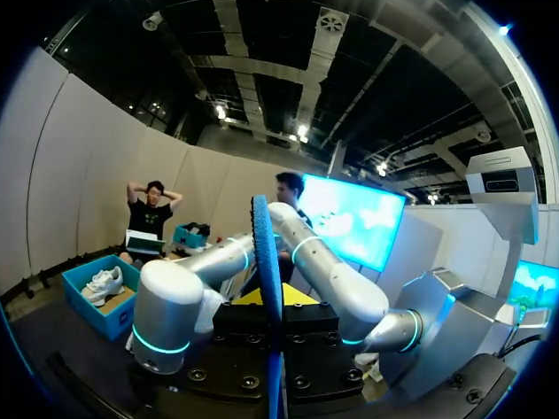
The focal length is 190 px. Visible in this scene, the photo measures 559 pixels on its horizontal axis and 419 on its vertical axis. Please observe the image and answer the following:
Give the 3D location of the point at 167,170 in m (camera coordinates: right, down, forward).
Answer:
(-1.666, -0.590, 2.408)

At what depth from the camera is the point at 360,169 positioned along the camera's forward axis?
655.0 centimetres

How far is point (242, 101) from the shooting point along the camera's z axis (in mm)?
5376

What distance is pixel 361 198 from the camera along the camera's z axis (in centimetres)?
152.8

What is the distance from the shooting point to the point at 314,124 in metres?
5.481

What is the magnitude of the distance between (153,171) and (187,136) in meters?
4.467

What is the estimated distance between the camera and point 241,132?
7.177m

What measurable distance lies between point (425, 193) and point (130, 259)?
873.6 cm

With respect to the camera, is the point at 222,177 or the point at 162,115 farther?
the point at 162,115

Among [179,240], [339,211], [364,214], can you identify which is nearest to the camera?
[364,214]

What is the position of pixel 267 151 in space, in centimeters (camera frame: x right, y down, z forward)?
(-44.8, -229.6, 711.0)

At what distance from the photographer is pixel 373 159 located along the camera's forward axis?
5.903 metres

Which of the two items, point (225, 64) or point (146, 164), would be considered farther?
point (225, 64)

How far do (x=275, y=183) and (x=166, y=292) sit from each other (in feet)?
7.101

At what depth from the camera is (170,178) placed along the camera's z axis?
248.1cm

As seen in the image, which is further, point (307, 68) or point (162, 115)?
point (162, 115)

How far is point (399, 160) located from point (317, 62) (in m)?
4.350

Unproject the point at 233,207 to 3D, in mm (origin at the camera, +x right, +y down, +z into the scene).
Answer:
(-595, -24, 2375)

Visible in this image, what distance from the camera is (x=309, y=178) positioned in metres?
1.866

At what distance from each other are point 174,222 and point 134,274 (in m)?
2.024

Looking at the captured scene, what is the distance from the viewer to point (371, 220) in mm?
1446

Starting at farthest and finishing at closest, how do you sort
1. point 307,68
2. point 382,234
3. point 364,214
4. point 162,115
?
point 162,115, point 307,68, point 364,214, point 382,234

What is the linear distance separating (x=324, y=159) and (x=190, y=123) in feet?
17.129
